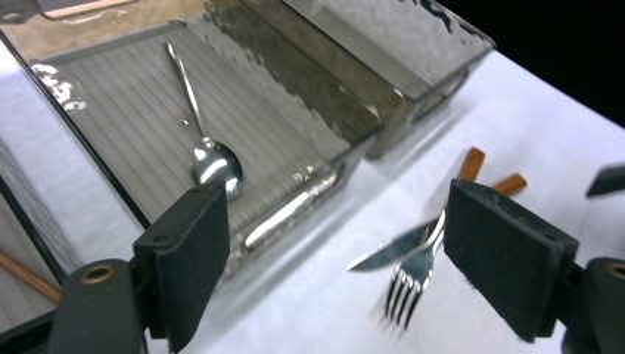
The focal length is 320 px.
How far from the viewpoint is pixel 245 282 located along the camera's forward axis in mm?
212

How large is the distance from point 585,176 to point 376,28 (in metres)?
0.284

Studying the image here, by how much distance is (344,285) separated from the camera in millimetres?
225

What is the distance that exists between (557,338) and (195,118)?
332 mm

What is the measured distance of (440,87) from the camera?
0.252 m

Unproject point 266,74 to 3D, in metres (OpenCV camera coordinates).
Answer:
(-0.044, -0.098, 0.305)

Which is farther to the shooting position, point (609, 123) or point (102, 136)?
point (609, 123)

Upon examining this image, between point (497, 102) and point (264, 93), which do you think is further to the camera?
point (497, 102)

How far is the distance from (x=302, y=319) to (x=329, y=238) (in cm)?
6.1

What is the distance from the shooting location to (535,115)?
38.4 cm

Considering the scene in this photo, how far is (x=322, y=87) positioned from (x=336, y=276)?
0.141 meters

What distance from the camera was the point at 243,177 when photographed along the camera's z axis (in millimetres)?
253

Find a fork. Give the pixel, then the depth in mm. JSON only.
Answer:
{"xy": [411, 278], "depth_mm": 237}

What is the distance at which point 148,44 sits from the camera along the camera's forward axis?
31.4cm

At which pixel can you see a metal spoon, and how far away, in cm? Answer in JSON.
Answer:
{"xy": [205, 155], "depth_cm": 25.4}

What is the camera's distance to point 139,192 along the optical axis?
0.229m

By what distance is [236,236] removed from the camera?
0.502ft

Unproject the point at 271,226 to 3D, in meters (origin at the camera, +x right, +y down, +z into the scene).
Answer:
(-0.024, 0.029, 0.192)
